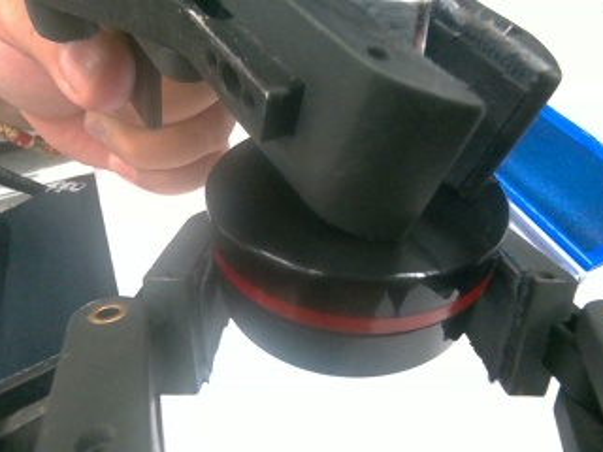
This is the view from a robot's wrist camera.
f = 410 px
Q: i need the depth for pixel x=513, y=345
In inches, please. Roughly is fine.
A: 3
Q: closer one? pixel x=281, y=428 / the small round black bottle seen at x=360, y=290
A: small round black bottle seen at x=360, y=290
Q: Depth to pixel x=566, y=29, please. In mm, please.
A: 386
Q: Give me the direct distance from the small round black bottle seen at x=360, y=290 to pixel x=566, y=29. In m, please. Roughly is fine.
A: 0.45
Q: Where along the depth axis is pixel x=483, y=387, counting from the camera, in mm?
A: 162
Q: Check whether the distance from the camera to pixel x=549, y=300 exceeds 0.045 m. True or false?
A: true
